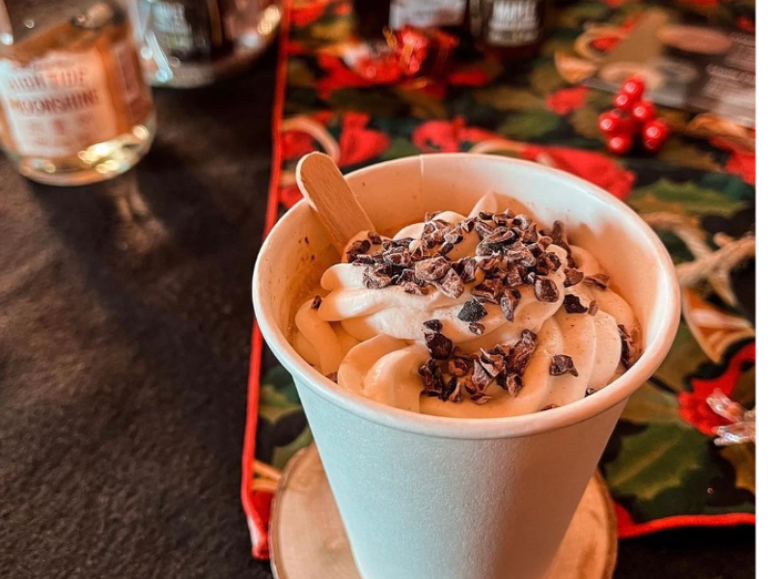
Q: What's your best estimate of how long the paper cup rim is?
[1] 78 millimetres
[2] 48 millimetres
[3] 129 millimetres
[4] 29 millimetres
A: 1
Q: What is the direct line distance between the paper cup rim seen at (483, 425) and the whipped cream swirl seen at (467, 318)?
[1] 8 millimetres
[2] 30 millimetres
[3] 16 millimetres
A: 2
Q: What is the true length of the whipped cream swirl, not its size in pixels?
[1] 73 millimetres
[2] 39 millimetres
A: 1
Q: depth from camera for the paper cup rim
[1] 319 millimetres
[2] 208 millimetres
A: 2
